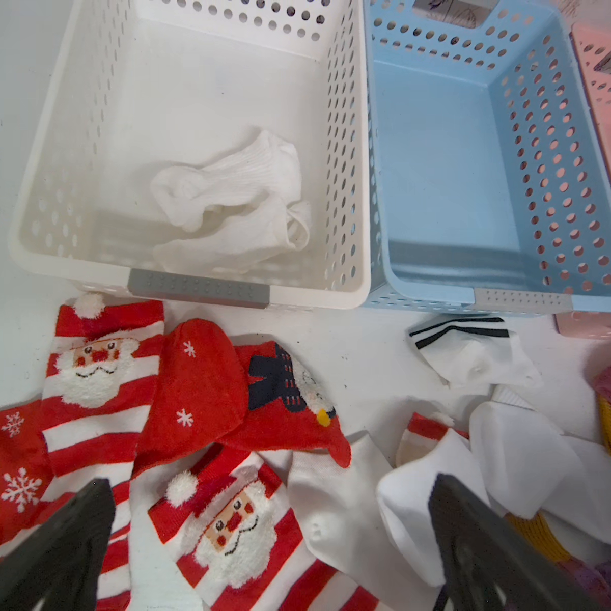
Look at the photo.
Of the striped Santa sock at (102, 370) and the white sock at (261, 170), the fingers are closer to the striped Santa sock.
The horizontal and vertical correction to target the white basket at (173, 77) is 9 cm left and 12 cm up.
Projected onto the approach axis, the distance from the fingertips to the red snowflake Santa sock at (224, 523) comes to 8 cm.
In the wrist camera frame, the gripper points at the red snowflake Santa sock at (224, 523) by going down.
